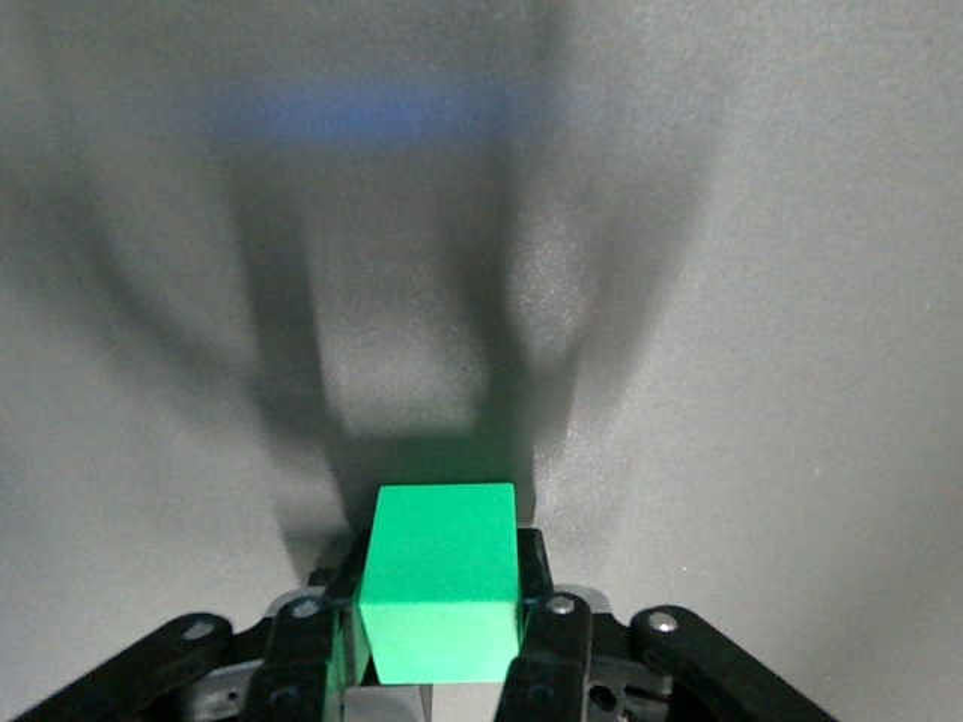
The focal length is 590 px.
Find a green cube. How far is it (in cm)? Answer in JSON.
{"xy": [441, 581], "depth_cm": 12.8}
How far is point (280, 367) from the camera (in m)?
0.130
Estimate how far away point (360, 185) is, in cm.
10.7
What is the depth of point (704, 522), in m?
0.163
